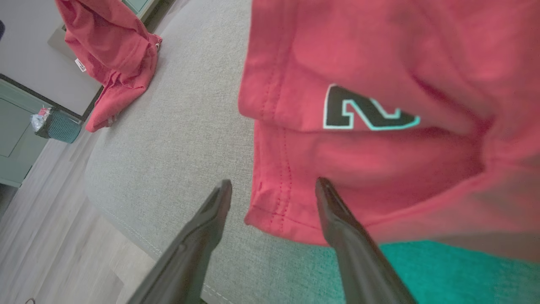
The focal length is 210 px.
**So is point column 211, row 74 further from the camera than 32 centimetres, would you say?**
Nope.

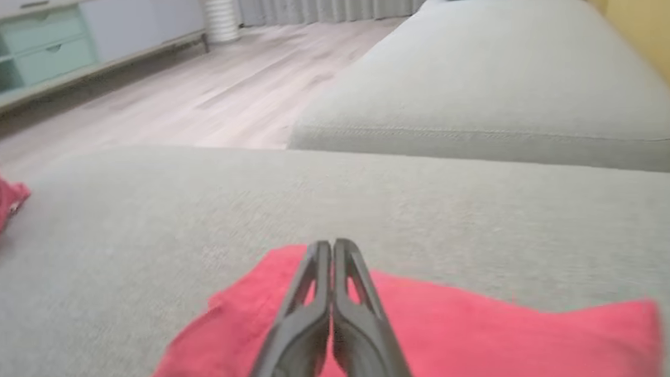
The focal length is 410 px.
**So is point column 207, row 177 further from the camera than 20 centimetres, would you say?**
Yep.

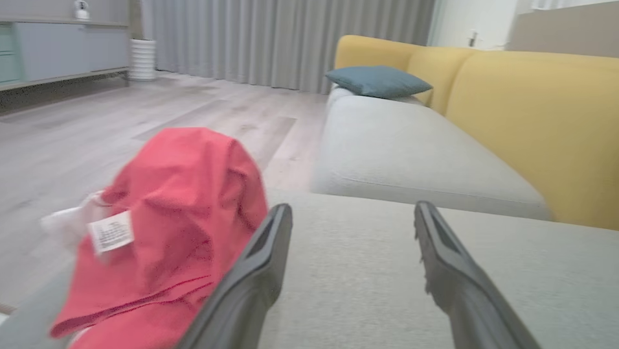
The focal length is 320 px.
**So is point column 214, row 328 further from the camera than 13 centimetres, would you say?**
Nope.

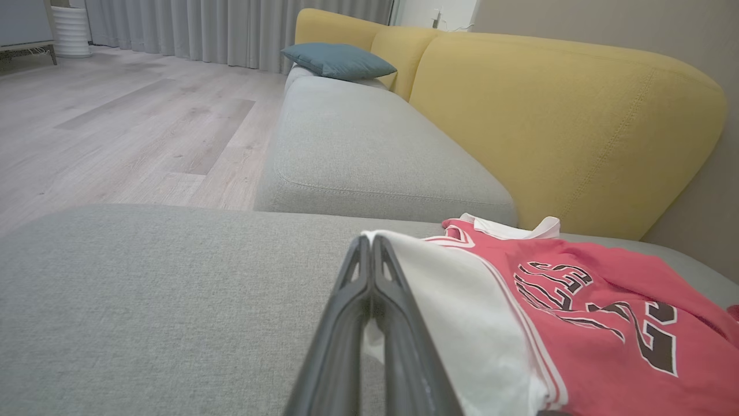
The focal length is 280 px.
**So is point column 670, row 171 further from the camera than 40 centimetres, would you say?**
Yep.

